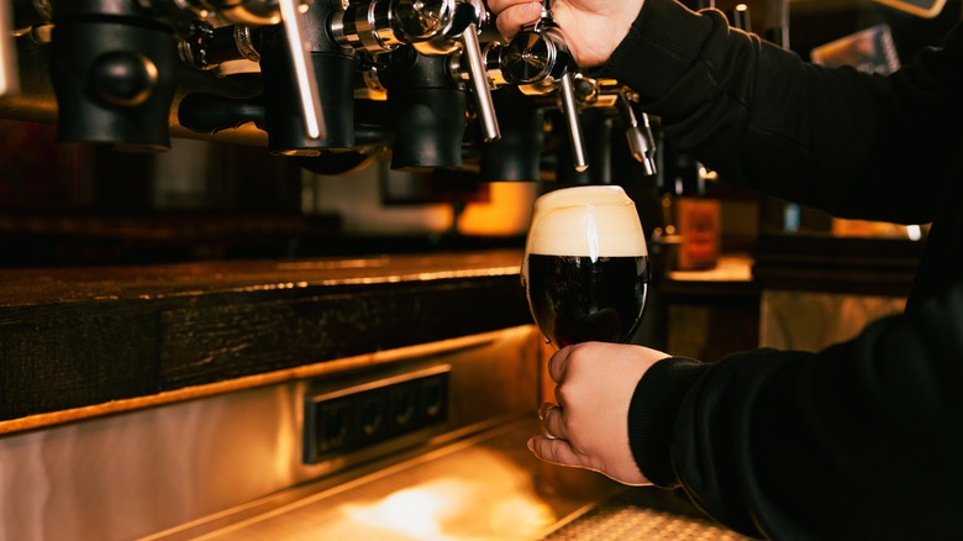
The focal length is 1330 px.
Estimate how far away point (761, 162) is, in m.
1.339
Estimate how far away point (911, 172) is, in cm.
135.6
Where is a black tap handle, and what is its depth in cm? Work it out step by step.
Location: (219, 113)
Edges: (178, 113), (263, 113)
Apparent size = 263 − 178 = 85 px
Physical size ≈ 5.9 cm
Distance = focal length × physical size / apparent size = 1330 × 5.9 / 85 = 92.3 cm
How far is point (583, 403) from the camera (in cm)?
96.0
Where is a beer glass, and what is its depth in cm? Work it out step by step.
Location: (585, 266)
Edges: (583, 185), (588, 340)
Apparent size = √((588 − 583)² + (340 − 185)²) = 155 px
Physical size ≈ 12.0 cm
Distance = focal length × physical size / apparent size = 1330 × 12.0 / 155 = 103.0 cm
